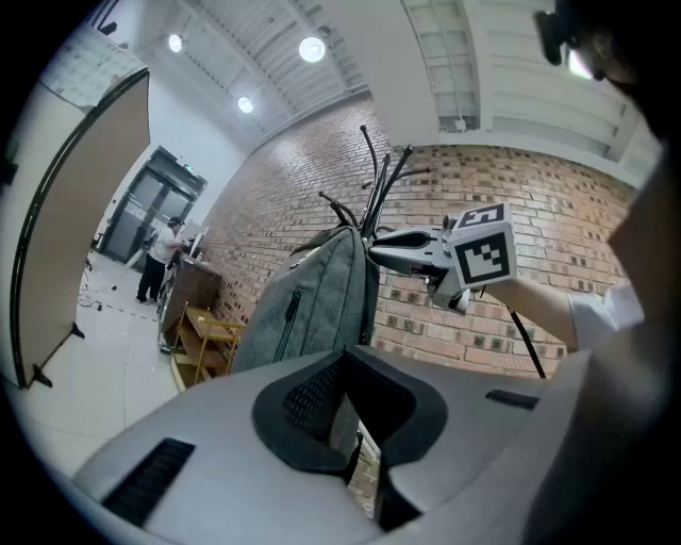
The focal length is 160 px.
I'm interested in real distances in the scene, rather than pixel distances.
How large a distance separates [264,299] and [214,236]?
8.578ft

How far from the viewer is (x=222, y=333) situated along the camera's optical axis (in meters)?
0.94

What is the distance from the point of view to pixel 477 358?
1.476 ft

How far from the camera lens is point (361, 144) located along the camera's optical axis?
1.31 metres

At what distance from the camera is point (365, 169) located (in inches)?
44.27

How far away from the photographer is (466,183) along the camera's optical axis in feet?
2.35

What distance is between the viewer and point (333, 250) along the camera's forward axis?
0.797ft

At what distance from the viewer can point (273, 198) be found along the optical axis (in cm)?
157.4

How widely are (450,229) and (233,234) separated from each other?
2157 mm

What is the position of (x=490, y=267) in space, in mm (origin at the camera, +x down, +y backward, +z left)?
(-4, -127, -149)

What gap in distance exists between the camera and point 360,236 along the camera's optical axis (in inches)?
9.98

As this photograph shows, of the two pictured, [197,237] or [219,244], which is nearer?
[219,244]

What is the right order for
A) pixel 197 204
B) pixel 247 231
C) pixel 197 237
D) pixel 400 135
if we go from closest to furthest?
1. pixel 400 135
2. pixel 247 231
3. pixel 197 237
4. pixel 197 204

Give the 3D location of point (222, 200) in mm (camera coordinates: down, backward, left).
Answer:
(-1445, -2660, 2401)

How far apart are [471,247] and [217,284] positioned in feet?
6.05

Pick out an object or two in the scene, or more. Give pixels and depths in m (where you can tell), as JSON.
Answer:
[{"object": "backpack", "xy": [310, 310], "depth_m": 0.208}, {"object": "person", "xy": [165, 257]}]

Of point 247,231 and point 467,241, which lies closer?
point 467,241

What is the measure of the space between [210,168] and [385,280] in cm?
446.6
